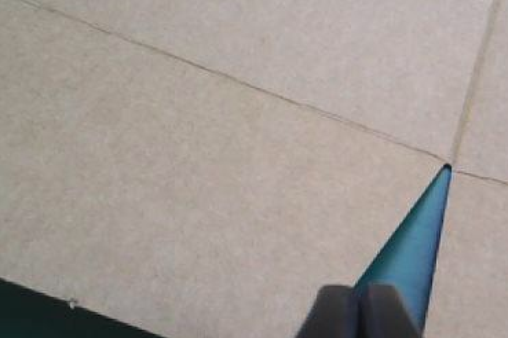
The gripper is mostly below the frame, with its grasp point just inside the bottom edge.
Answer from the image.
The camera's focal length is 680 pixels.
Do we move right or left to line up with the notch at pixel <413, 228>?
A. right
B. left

A.

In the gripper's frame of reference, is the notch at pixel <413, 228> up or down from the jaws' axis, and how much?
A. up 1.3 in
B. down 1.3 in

B.

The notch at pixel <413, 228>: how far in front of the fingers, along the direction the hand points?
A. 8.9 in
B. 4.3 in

B.

